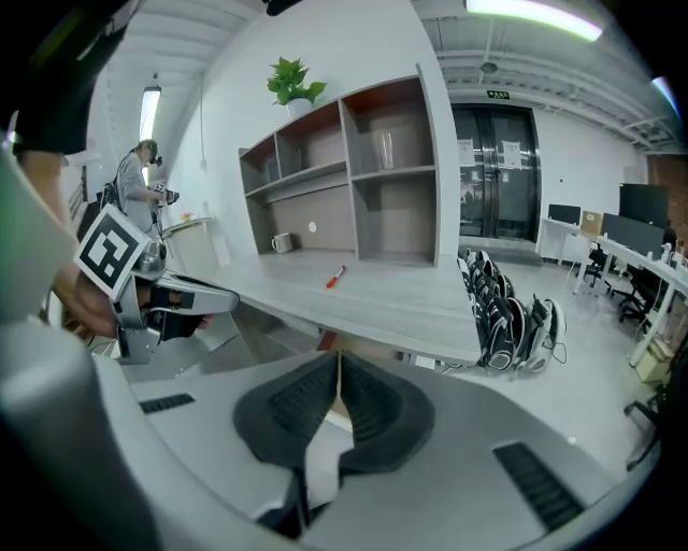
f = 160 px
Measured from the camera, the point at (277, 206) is 0.823m away.
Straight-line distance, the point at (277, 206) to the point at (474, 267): 1.590m.
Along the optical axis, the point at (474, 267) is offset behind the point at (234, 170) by 0.292m.
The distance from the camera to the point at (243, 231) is 1.114m.
